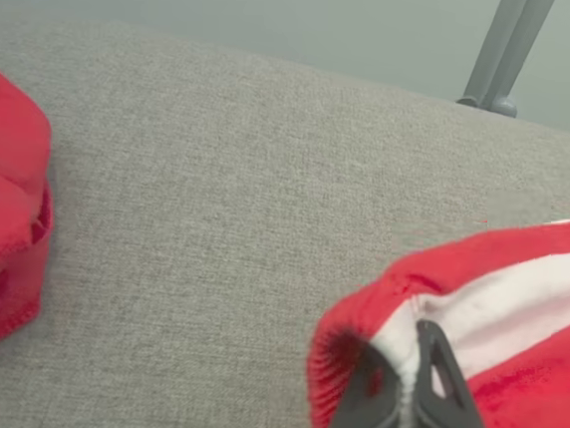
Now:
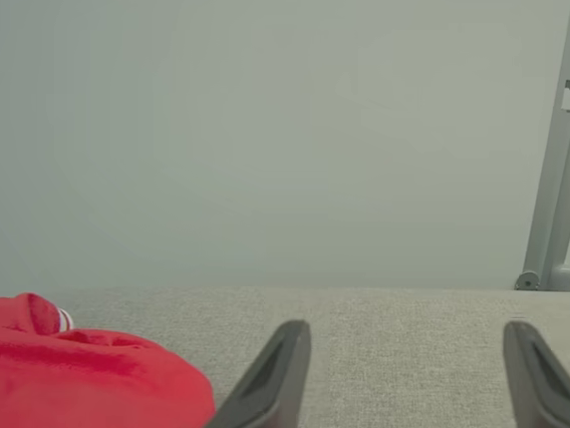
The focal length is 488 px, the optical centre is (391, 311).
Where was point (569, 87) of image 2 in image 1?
out of view
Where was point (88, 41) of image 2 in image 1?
out of view
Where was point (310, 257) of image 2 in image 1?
[216, 23]
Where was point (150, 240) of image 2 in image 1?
out of view
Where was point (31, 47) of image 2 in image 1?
out of view
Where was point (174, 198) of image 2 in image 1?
out of view
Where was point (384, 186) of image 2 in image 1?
out of view
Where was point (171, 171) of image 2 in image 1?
out of view
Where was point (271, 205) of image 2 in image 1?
out of view
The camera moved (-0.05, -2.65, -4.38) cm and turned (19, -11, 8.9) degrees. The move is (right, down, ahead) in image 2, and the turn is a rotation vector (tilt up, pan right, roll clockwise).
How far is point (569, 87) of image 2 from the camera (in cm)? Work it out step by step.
In image 1: out of view, so can't triangulate
Estimated depth ≈ 60.0 cm
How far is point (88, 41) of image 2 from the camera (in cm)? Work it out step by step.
In image 1: out of view, so can't triangulate
Estimated depth ≈ 54.9 cm
